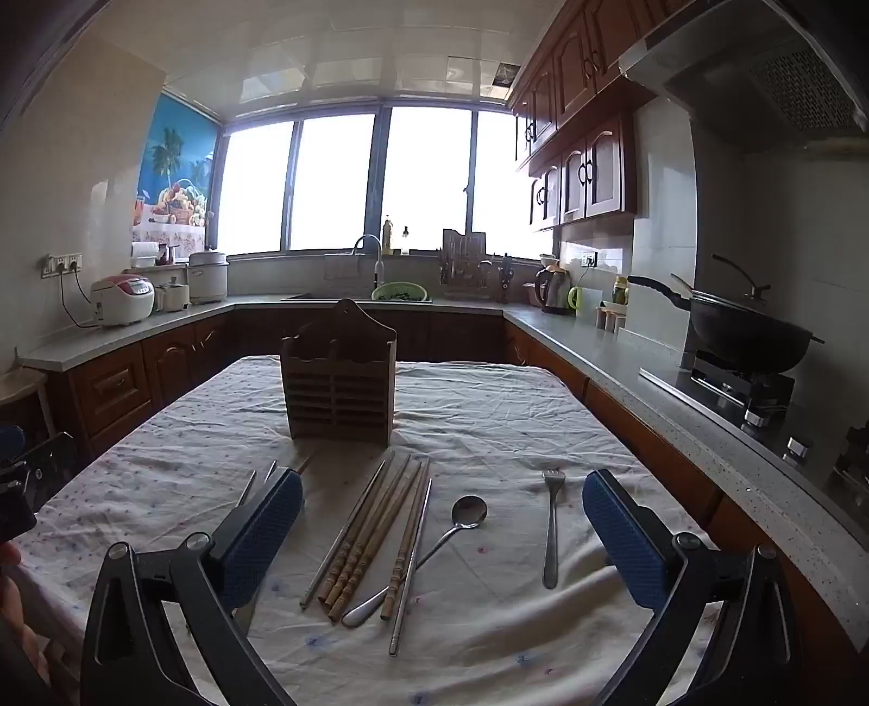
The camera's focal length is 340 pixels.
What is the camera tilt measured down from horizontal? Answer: approximately 14°
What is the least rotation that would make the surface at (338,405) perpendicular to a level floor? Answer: approximately 1°
